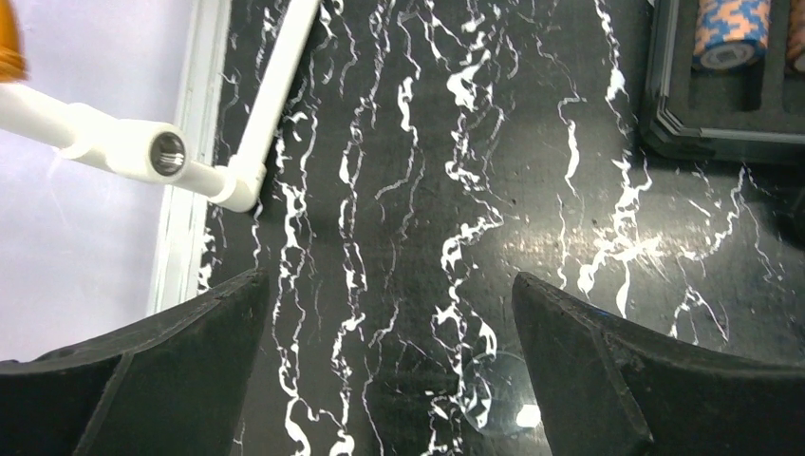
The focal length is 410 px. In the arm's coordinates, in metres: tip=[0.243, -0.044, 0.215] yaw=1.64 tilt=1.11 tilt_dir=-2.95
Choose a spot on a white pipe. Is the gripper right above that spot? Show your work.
White pipe: at (34, 116)
Spot straight below the gripper: (450, 305)
Error right in the picture ≈ -0.184 m
Error up in the picture ≈ 0.086 m
Picture right, in the arm's axes = (cos(yaw), sin(yaw)) = (cos(1.64), sin(1.64)) = (-0.069, 0.998)
Picture up, in the arm's axes = (-sin(yaw), cos(yaw)) = (-0.998, -0.069)
Move = error right × picture right + error up × picture up = -0.184 × (-0.069, 0.998) + 0.086 × (-0.998, -0.069) = (-0.073, -0.190) m
Goal = tip + move = (0.243, -0.044) + (-0.073, -0.190) = (0.170, -0.234) m
Length of the move = √((-0.073)² + (-0.190)²) = 0.204 m
Lined up (within 0.02 m)? 0.204 ≥ 0.02, so no
